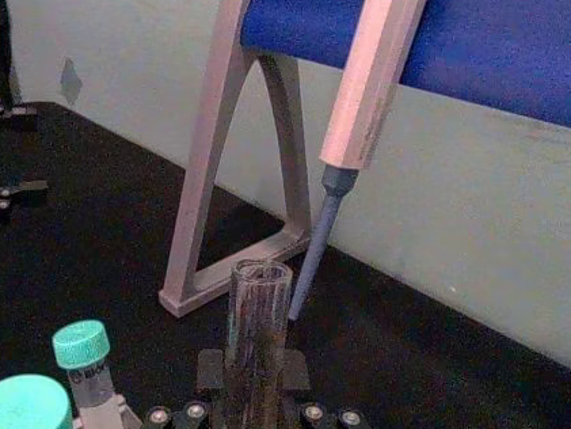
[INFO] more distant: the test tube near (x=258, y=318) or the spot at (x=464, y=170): spot at (x=464, y=170)
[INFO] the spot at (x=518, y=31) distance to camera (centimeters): 24.4
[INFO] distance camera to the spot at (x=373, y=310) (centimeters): 44.3
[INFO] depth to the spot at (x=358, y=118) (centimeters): 26.7
